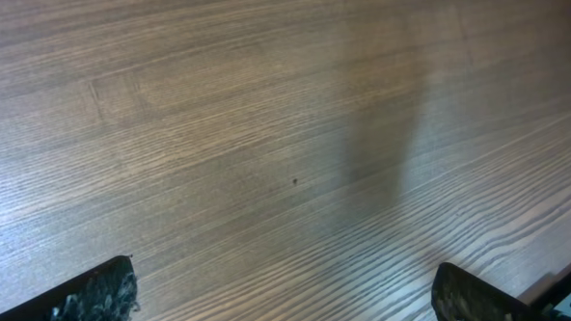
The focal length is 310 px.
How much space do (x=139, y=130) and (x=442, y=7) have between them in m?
0.432

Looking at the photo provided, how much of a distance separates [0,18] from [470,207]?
0.547 metres

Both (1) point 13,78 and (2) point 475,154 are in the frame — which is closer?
(1) point 13,78

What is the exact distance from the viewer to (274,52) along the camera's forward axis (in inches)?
13.62

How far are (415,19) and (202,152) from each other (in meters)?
0.335

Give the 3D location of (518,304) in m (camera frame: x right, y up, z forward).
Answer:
(0.051, -0.031, 0.066)

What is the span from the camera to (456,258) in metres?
0.404

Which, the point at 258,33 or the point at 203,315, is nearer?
the point at 203,315

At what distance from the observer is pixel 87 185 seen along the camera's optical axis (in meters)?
0.273

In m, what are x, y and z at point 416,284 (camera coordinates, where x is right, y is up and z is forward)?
(0.160, -0.152, 0.378)

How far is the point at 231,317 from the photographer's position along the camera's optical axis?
301 millimetres

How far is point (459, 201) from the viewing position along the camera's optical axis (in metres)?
0.415

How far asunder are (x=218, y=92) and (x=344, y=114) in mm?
147

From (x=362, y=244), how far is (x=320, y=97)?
17.5 centimetres

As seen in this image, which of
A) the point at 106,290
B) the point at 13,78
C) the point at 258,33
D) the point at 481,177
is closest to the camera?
the point at 106,290

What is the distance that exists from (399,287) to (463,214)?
0.138m

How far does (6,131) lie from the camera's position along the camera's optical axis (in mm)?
258

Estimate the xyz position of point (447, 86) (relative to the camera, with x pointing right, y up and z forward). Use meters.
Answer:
(0.223, 0.102, 0.428)

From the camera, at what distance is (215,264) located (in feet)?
0.992

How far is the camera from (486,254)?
1.384ft

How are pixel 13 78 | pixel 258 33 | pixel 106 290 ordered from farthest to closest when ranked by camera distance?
pixel 258 33 → pixel 13 78 → pixel 106 290

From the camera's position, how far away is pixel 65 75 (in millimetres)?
276

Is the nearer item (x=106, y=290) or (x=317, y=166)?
(x=106, y=290)
